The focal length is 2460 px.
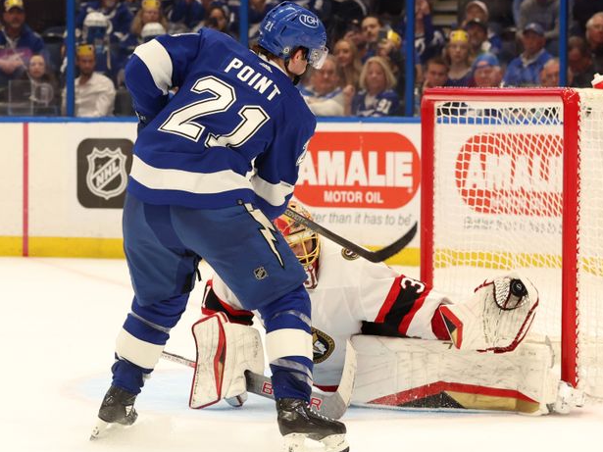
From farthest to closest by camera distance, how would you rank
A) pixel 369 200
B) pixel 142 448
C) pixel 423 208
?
pixel 369 200, pixel 423 208, pixel 142 448

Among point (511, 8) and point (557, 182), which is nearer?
point (557, 182)

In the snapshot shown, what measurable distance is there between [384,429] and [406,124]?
7655 mm

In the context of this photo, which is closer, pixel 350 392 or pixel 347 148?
pixel 350 392

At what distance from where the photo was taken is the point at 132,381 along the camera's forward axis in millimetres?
5969

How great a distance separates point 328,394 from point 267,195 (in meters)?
1.04

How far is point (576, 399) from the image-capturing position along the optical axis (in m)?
6.54

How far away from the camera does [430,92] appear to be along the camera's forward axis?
24.7ft

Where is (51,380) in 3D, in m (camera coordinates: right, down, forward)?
(-0.77, 0.47, 7.54)

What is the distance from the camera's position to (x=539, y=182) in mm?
8771

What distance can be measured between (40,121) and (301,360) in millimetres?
9655

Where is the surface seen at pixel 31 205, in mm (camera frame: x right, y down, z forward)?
(-1637, -125, 14976)

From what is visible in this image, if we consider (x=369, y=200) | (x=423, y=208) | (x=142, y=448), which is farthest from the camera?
(x=369, y=200)

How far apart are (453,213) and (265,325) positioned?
2779 millimetres

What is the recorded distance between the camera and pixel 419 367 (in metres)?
6.62

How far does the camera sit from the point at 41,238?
15.0 m

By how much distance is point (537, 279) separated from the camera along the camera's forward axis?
8309mm

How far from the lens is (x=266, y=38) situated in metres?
5.77

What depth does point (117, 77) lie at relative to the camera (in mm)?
15328

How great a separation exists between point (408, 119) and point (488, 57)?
0.66 metres

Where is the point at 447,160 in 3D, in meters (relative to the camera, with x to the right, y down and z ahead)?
(0.48, -0.22, 8.08)

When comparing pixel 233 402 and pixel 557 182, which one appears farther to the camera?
pixel 557 182

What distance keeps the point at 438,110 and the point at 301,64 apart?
2.22 metres
